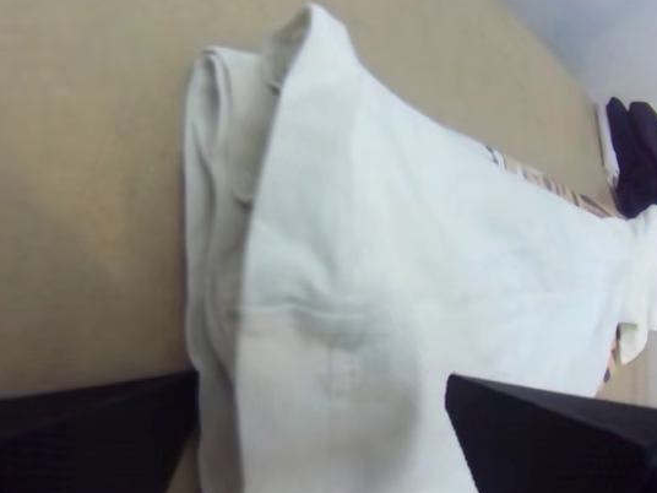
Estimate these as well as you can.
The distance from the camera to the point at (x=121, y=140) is 0.106 metres.
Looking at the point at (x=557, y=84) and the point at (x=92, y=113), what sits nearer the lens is the point at (x=92, y=113).
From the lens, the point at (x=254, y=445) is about 0.099 metres away.
